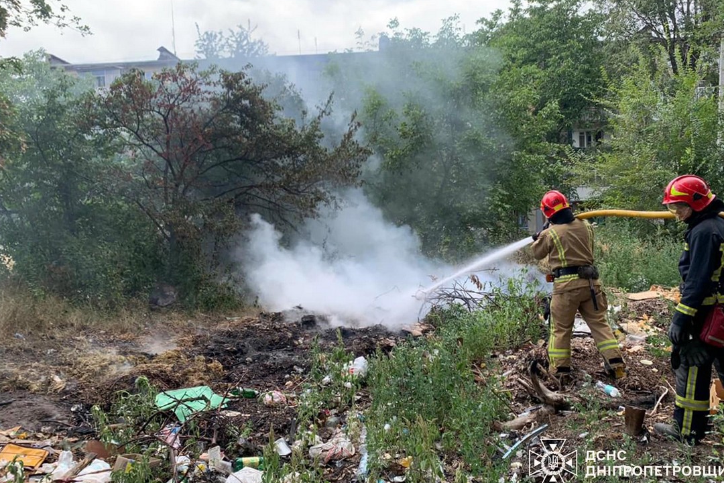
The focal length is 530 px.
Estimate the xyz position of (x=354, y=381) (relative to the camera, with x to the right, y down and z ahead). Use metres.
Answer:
(-0.07, 1.30, 4.96)

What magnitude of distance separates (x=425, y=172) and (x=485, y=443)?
35.6 ft

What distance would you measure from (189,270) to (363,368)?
5495 mm

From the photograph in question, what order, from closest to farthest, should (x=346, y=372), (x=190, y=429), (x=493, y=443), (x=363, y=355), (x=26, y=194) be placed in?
(x=493, y=443) → (x=190, y=429) → (x=346, y=372) → (x=363, y=355) → (x=26, y=194)

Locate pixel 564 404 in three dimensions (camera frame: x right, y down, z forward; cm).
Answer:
(159, 128, 415)

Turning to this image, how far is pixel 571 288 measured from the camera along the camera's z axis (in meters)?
4.99

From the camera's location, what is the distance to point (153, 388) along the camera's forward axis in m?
4.63

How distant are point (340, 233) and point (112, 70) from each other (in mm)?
32366

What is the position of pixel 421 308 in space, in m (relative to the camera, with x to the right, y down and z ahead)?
(0.89, 1.01, 7.99)

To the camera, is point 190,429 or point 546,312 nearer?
point 190,429

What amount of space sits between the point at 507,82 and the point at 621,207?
4661 millimetres

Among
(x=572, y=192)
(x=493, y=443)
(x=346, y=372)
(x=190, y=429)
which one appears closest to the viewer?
(x=493, y=443)

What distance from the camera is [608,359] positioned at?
480 centimetres

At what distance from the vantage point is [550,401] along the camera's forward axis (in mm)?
4113

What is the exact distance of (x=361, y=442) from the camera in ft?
12.8

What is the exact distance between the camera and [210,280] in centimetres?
1005

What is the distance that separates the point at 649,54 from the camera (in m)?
19.4

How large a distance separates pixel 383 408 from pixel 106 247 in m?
7.12

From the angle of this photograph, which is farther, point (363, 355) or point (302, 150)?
point (302, 150)

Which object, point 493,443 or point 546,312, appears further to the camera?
point 546,312

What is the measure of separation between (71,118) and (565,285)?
8574 mm

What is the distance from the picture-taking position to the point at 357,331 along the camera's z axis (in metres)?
7.47

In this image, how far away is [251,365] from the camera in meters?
6.19
